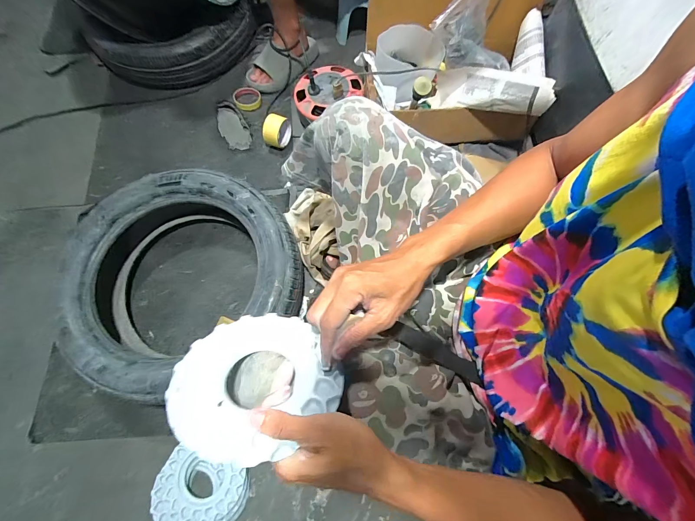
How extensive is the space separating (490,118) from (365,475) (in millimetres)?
894

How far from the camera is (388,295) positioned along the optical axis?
1.021 ft

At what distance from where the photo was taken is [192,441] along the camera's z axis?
0.840 ft

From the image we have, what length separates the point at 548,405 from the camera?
31.1 centimetres

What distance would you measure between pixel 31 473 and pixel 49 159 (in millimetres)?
896

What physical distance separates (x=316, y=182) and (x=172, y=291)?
528mm

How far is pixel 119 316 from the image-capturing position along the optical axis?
74.2 centimetres

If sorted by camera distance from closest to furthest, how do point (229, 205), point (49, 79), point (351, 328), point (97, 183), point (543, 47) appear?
point (351, 328) → point (229, 205) → point (543, 47) → point (97, 183) → point (49, 79)

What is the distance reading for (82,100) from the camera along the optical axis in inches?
40.00

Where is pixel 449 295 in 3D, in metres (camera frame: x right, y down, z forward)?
(0.151, 0.052, 0.450)

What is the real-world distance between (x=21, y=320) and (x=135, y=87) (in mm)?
777

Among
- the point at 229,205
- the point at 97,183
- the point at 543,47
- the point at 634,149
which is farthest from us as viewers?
the point at 97,183

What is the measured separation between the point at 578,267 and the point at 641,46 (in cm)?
57.0

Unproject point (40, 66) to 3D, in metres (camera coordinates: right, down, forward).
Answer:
(-1.080, -0.682, 1.068)

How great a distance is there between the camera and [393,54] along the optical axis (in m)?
0.867

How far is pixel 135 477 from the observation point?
65.2 cm

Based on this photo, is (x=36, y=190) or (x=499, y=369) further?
(x=36, y=190)

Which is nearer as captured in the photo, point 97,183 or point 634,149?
point 634,149

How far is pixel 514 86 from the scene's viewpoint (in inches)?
27.17

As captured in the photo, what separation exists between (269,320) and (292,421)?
0.470 ft

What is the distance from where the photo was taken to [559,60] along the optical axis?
75.2 cm

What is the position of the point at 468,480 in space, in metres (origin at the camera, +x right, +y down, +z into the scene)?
(0.117, 0.213, 0.294)

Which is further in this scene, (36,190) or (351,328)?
(36,190)
